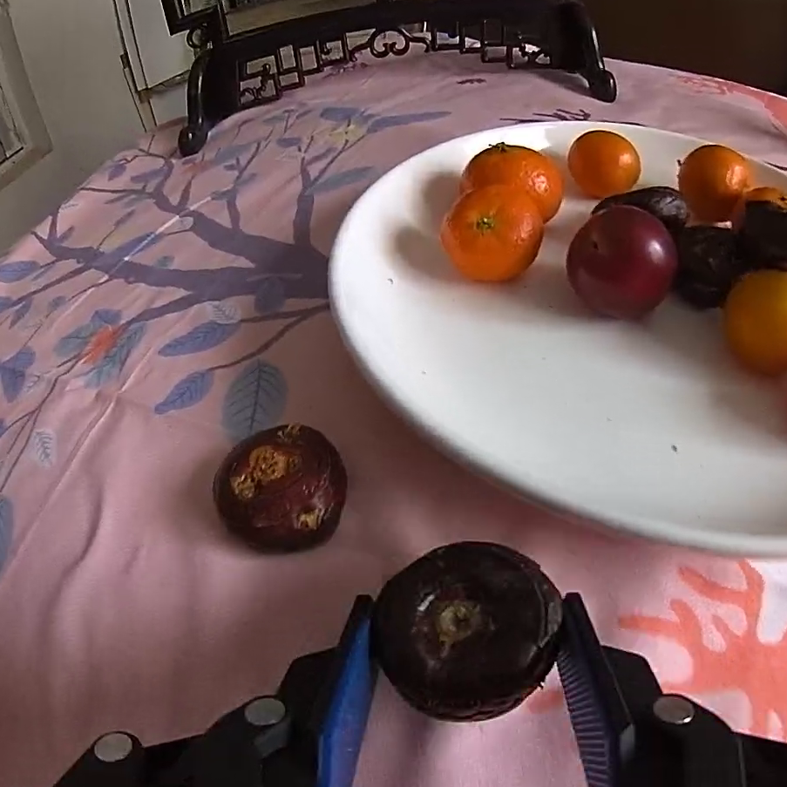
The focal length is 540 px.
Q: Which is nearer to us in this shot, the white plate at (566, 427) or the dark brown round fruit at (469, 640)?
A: dark brown round fruit
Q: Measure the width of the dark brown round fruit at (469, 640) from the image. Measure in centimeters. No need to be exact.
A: 4
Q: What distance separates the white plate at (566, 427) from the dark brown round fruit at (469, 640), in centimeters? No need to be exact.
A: 8
